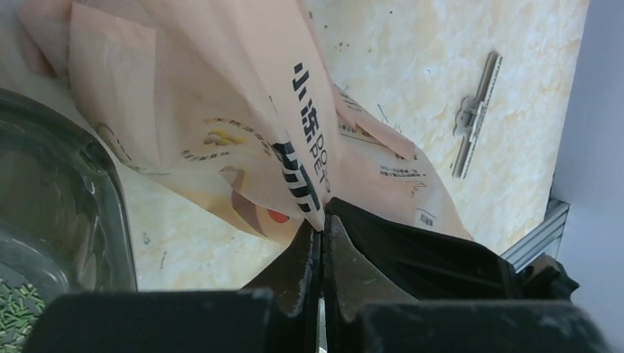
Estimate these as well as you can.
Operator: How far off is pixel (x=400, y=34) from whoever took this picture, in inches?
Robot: About 13.4 in.
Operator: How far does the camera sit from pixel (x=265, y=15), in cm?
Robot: I'd say 11.3 cm.
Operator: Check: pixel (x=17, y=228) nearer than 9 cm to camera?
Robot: no
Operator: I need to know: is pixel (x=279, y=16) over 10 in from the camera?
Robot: no
